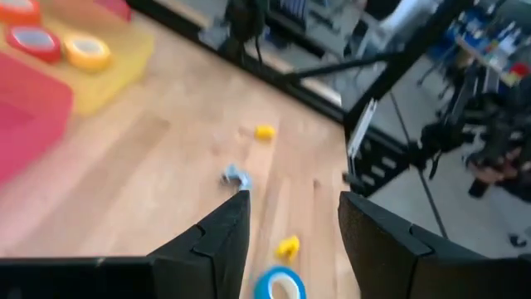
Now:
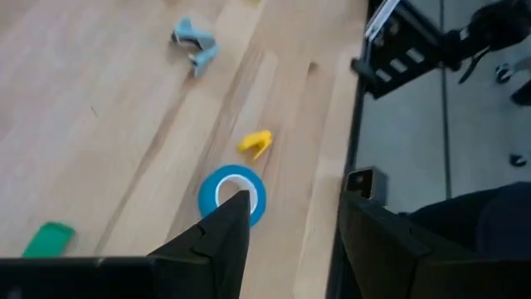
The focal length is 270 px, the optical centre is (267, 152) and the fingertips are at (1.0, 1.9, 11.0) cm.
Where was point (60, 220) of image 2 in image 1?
out of view
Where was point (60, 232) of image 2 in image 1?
out of view
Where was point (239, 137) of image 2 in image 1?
[275, 245]
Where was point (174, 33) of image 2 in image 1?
[225, 176]
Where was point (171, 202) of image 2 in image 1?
out of view
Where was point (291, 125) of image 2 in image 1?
[310, 233]
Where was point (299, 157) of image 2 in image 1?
[321, 257]
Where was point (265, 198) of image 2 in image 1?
[304, 292]
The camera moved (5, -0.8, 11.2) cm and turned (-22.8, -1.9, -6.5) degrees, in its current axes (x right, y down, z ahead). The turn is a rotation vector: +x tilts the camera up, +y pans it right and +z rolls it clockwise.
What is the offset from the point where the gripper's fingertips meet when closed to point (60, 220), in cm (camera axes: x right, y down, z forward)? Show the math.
Same point in image 1: out of view, so can't triangulate
Depth: about 20.1 cm
Right of the camera: about -15.7 cm
Down from the camera: about 5.1 cm
From the fingertips = (right, down, depth) - fingertips = (-15.7, 5.1, 20.1) - (1.0, 1.9, 11.0) = (-16.7, 3.2, 9.1) cm
Is that point where the fingertips would close? no
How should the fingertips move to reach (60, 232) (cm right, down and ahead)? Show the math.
Same point in image 1: out of view, so can't triangulate
Depth: about 19.4 cm
Right of the camera: about -15.1 cm
Down from the camera: about 5.8 cm
From the fingertips = (right, down, depth) - fingertips = (-15.1, 5.8, 19.4) - (1.0, 1.9, 11.0) = (-16.1, 3.9, 8.4) cm
Is that point where the fingertips would close? no
